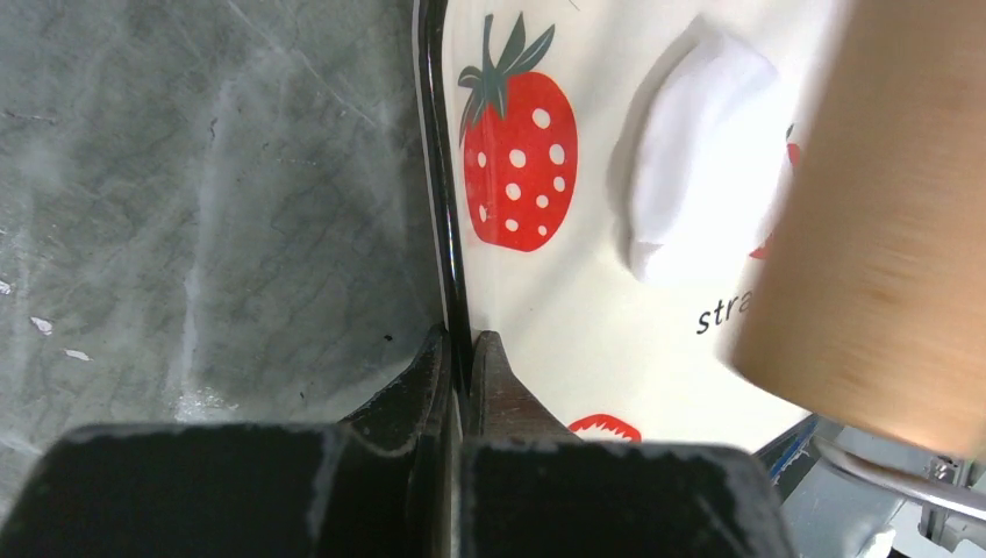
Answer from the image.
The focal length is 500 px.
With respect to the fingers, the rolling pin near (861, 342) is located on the right.
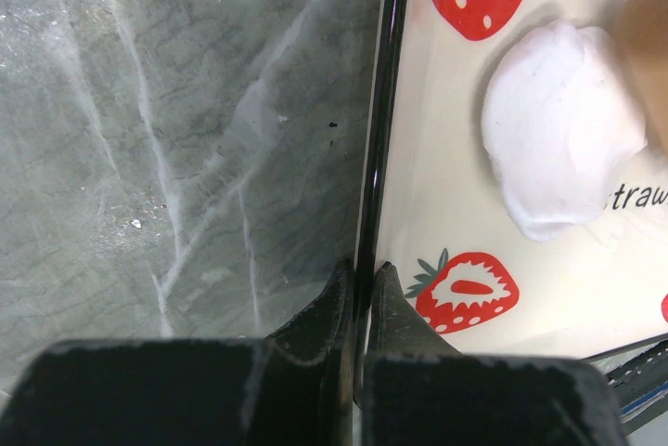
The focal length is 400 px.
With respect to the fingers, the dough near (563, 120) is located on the right.
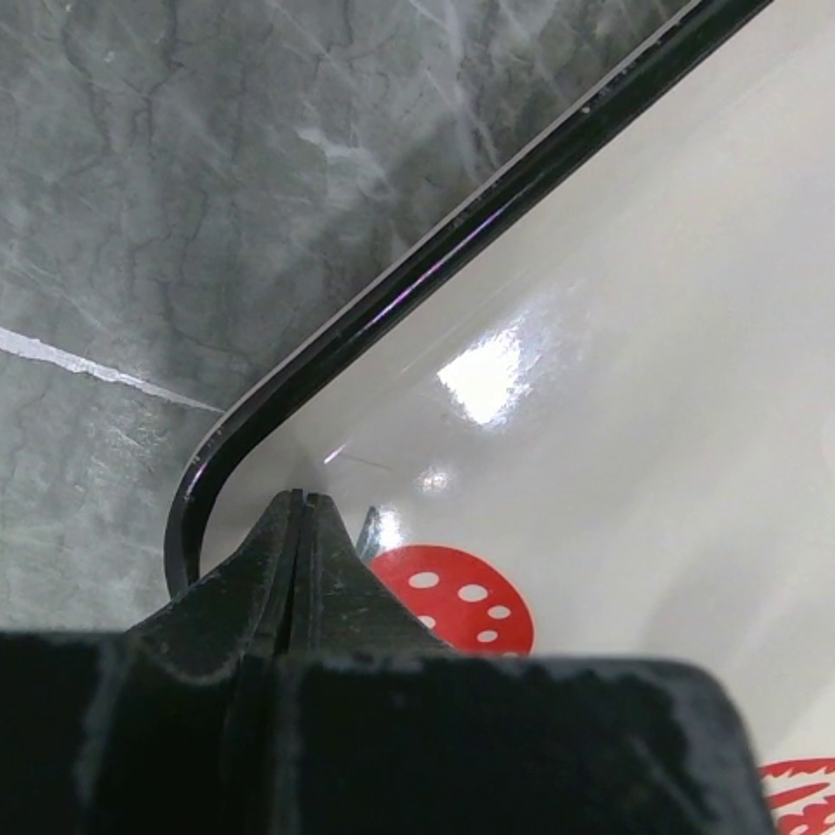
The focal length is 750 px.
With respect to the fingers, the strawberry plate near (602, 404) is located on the right.
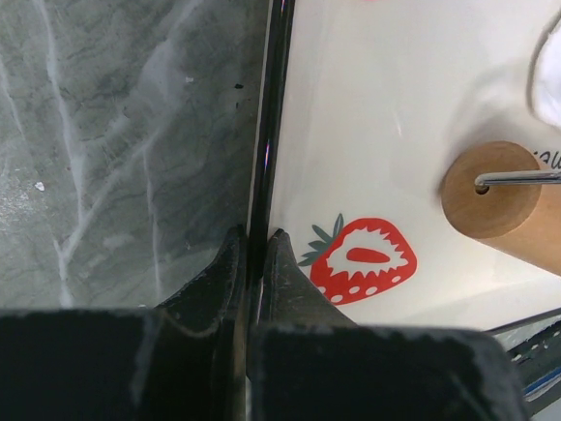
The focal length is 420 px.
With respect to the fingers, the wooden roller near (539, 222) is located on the right.
